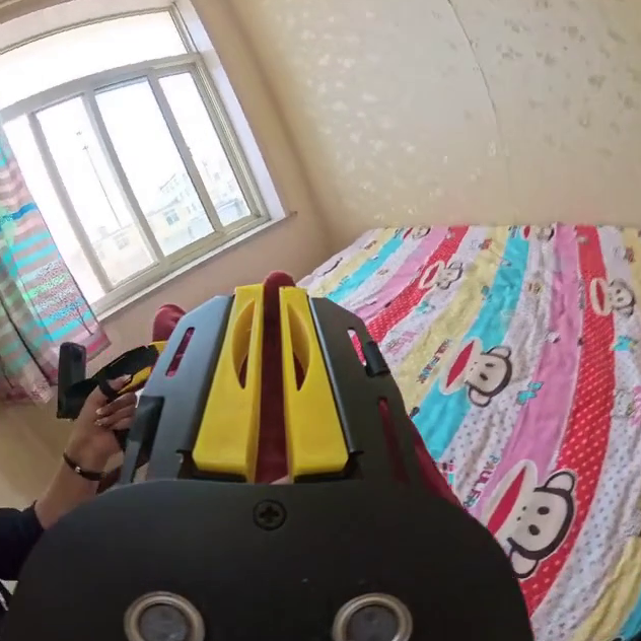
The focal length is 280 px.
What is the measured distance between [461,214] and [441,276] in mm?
552

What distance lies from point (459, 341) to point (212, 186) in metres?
1.765

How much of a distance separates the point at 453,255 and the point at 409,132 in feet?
2.304

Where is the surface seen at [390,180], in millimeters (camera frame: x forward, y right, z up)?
(1536, 439, 808)

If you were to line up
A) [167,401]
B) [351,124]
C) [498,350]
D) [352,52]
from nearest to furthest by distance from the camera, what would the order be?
[167,401], [498,350], [352,52], [351,124]

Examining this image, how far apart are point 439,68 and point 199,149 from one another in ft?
5.092

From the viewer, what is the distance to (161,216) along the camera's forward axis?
1492 millimetres

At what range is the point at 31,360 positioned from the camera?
781 mm

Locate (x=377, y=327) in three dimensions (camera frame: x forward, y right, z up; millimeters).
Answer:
(954, 193, -23)

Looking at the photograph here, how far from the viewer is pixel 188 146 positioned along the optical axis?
150.5 centimetres

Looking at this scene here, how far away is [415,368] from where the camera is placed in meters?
0.742

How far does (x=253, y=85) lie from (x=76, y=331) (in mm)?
1919

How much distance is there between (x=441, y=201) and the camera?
4.638 ft

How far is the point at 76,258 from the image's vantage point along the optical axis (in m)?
1.177

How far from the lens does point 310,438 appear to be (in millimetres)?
67

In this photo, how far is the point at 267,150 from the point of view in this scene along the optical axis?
5.545 feet

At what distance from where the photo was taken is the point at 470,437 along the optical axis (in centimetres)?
53.4

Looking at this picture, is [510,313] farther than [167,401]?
Yes

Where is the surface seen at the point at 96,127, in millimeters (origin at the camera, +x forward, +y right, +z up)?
(1059, -1264, 1126)

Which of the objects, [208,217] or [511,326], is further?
[208,217]

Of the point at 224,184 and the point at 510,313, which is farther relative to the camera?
the point at 224,184

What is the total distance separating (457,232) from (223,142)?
1.642 metres

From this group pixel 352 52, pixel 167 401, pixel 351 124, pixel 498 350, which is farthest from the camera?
pixel 351 124
